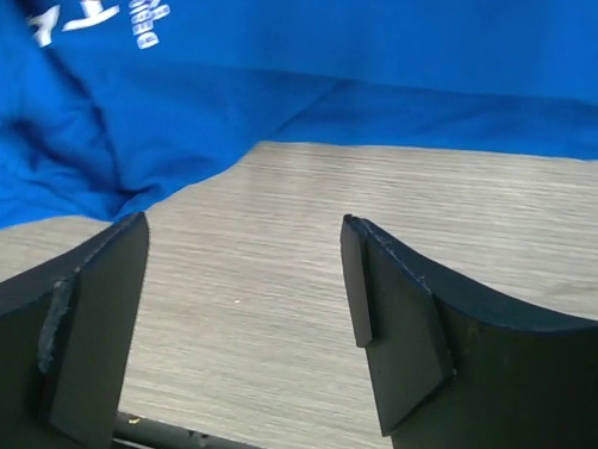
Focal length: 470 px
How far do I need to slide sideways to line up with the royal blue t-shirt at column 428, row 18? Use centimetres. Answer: Looks like 7.6cm right.
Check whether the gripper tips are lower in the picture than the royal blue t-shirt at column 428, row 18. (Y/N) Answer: Y.
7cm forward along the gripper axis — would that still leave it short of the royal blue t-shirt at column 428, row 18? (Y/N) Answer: Y
